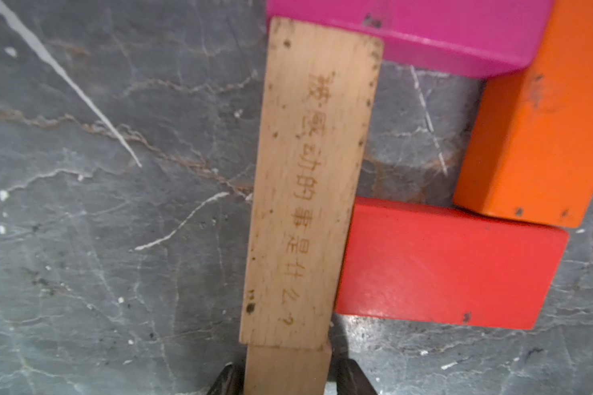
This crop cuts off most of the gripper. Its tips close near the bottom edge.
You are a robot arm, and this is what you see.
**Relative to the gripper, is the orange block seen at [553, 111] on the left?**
no

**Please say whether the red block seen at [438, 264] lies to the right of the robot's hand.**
yes

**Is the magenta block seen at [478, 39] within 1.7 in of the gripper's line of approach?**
no

